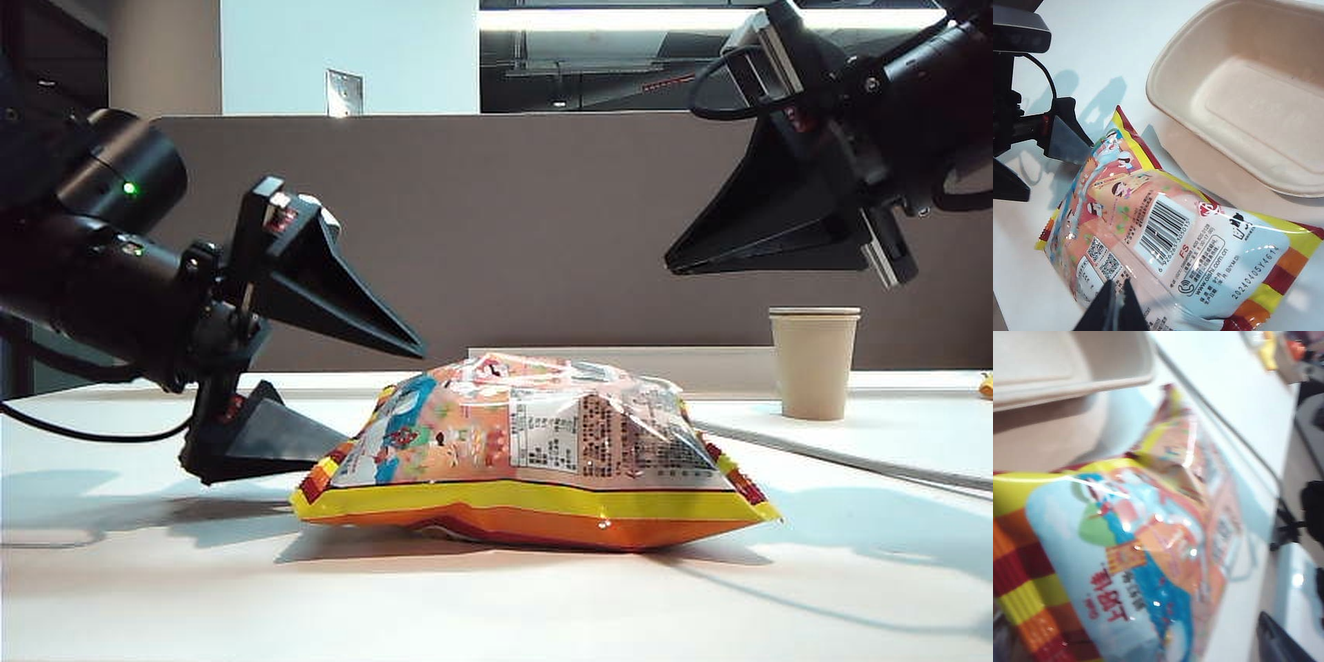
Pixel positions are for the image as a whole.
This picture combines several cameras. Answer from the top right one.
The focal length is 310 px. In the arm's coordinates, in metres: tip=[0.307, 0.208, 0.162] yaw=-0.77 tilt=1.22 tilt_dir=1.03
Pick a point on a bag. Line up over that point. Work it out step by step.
Bag: at (1164, 242)
Spot straight below the gripper: (1210, 321)
Error right in the image ≈ -0.015 m
Error up in the image ≈ 0.036 m
Image right, in the arm's axes = (cos(yaw), sin(yaw)) = (cos(-0.77), sin(-0.77)) = (0.718, -0.696)
Image up, in the arm's axes = (-sin(yaw), cos(yaw)) = (0.696, 0.718)
Move = error right × image right + error up × image up = -0.015 × (0.718, -0.696) + 0.036 × (0.696, 0.718) = (0.014, 0.036) m
Goal = tip + move = (0.307, 0.208) + (0.014, 0.036) = (0.321, 0.244) m
Distance to move = √(0.014² + 0.036²) = 0.039 m
Lined up before the move (within 0.02 m)? 0.039 ≥ 0.02, so no
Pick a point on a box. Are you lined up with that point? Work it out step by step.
Box: at (1254, 90)
Spot straight below the gripper: (1210, 321)
Error right in the image ≈ 0.038 m
Error up in the image ≈ 0.171 m
Image right, in the arm's axes = (cos(yaw), sin(yaw)) = (cos(-0.77), sin(-0.77)) = (0.718, -0.696)
Image up, in the arm's axes = (-sin(yaw), cos(yaw)) = (0.696, 0.718)
Move = error right × image right + error up × image up = 0.038 × (0.718, -0.696) + 0.171 × (0.696, 0.718) = (0.146, 0.096) m
Goal = tip + move = (0.307, 0.208) + (0.146, 0.096) = (0.453, 0.304) m
Distance to move = √(0.146² + 0.096²) = 0.175 m
Lined up (within 0.02 m)? 0.175 ≥ 0.02, so no
